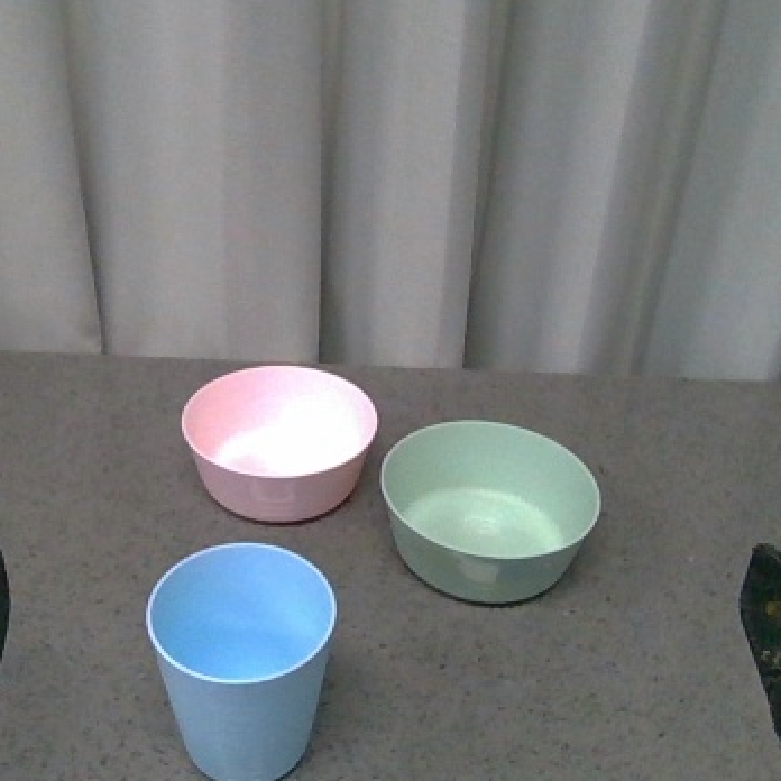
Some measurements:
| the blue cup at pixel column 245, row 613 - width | 7.1 centimetres. |
